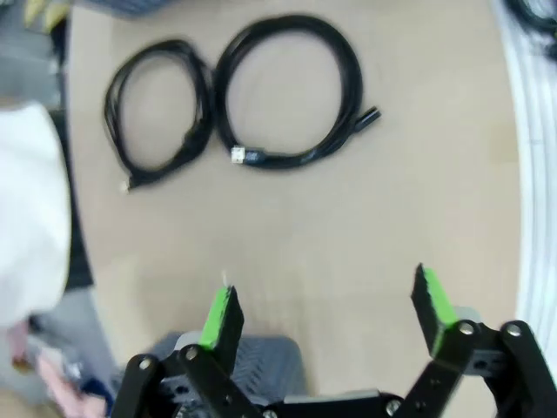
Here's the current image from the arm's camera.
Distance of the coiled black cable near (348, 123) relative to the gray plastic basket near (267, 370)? Approximately 26.7 cm.
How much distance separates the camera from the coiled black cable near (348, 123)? Approximately 30.2 cm.
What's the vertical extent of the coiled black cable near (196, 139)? Approximately 2.0 cm.
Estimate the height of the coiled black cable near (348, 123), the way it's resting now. Approximately 2.1 cm.
